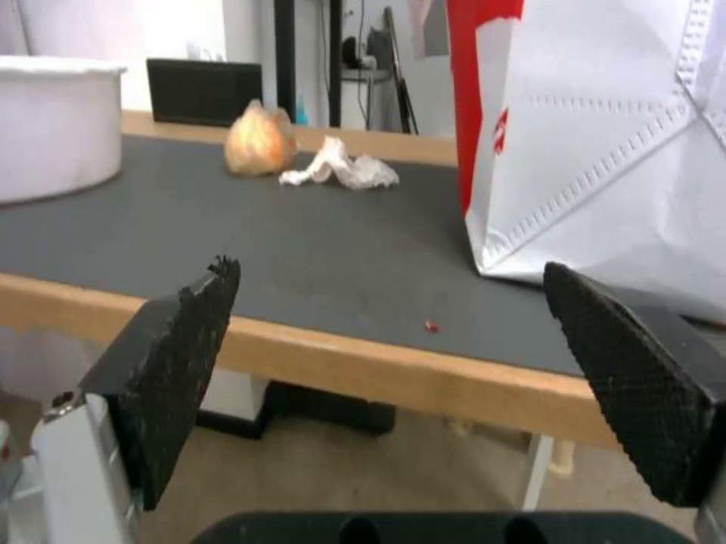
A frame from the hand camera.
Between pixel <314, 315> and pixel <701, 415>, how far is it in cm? 19.4 centimeters
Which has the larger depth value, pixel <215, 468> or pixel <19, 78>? pixel <215, 468>
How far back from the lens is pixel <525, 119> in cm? 23.8 centimeters
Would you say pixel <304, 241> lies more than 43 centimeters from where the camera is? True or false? false
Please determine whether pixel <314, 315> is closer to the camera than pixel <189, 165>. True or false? true
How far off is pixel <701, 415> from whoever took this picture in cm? 7.0 centimeters
